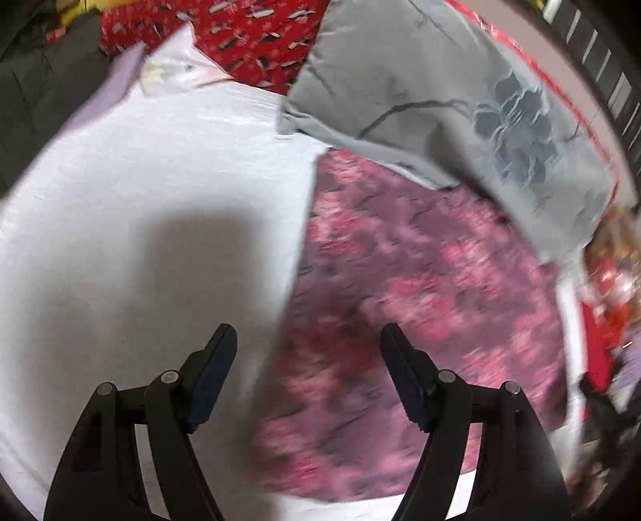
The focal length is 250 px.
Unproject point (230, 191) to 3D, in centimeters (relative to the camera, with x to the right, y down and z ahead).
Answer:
(-7.7, -6.9, 22.2)

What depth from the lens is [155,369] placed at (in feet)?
0.45

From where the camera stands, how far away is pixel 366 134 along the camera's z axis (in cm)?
26.3

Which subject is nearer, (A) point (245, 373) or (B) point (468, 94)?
(A) point (245, 373)

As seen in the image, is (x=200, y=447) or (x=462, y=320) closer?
(x=200, y=447)

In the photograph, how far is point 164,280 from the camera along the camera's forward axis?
0.17 m

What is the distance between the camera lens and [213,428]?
13.2 centimetres

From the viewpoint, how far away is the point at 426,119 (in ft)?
0.75

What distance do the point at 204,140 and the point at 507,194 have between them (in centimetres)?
41.7

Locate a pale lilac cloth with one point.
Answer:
(107,92)

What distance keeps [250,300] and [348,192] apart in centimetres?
12.6

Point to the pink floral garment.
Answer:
[400,289]

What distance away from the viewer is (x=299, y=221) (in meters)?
0.23

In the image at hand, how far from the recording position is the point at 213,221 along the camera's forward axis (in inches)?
7.98

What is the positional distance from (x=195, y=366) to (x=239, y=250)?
129 millimetres

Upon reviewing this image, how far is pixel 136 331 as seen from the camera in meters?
0.15

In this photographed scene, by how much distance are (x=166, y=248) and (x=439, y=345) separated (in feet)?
0.74

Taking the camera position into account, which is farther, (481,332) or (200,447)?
(481,332)

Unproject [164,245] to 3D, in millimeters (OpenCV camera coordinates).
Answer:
(-122, -14, 181)
